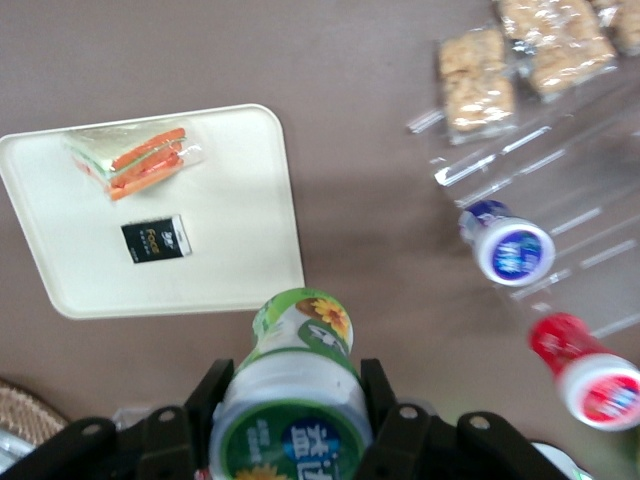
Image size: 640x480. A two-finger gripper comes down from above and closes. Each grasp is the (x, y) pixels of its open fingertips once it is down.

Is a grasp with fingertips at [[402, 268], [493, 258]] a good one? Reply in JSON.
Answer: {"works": false, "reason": "finger_hits_object"}

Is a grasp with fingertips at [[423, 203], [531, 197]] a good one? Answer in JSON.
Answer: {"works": false, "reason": "slips"}

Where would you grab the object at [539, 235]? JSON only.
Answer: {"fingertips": [[469, 271], [540, 212]]}

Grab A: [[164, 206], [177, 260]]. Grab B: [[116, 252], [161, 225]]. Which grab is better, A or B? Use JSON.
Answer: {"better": "A", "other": "finger_hits_object"}

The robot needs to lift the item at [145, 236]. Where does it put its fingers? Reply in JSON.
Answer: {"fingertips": [[150, 205], [168, 265]]}

